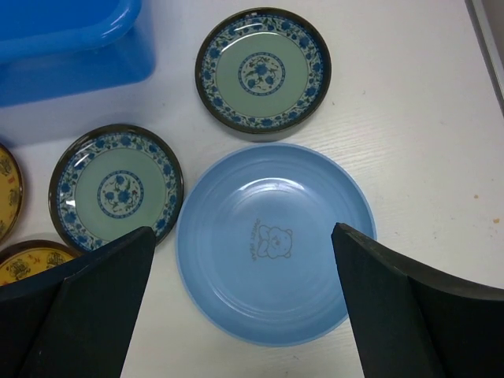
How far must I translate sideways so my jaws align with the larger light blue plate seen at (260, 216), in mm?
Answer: Right 13 mm.
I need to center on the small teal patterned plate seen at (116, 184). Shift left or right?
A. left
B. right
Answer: A
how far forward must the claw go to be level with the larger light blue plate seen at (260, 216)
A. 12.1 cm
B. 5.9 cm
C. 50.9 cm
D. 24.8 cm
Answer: A
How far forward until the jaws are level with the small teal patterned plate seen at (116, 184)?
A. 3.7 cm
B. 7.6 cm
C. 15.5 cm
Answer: C
